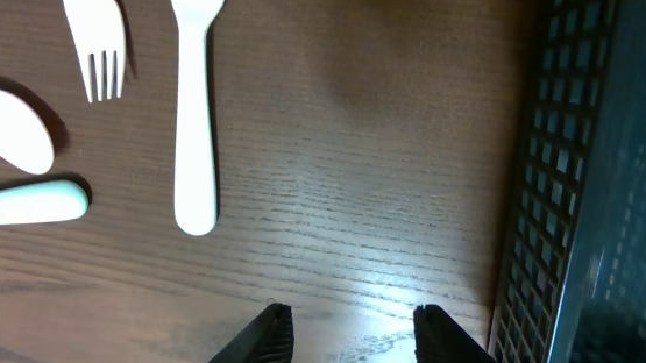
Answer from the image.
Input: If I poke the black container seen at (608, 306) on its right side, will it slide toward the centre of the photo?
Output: yes
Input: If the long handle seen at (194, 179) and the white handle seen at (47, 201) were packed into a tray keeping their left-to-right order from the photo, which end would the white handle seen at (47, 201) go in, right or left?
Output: left
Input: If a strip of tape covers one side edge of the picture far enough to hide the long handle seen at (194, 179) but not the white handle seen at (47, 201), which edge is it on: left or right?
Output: right
